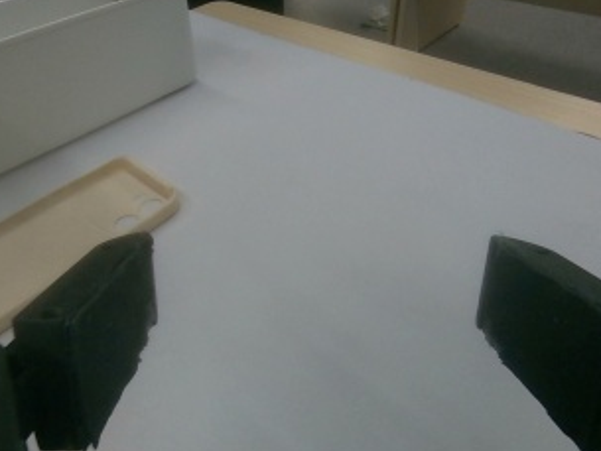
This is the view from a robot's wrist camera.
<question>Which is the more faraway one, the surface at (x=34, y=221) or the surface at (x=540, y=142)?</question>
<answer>The surface at (x=540, y=142)</answer>
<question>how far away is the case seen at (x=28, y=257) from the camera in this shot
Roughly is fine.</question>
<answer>27 cm</answer>
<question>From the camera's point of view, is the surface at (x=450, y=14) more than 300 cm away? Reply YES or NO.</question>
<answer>NO</answer>
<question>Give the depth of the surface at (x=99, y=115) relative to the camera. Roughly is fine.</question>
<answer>36 cm</answer>
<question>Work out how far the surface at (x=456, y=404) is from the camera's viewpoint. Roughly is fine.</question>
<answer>20 cm</answer>
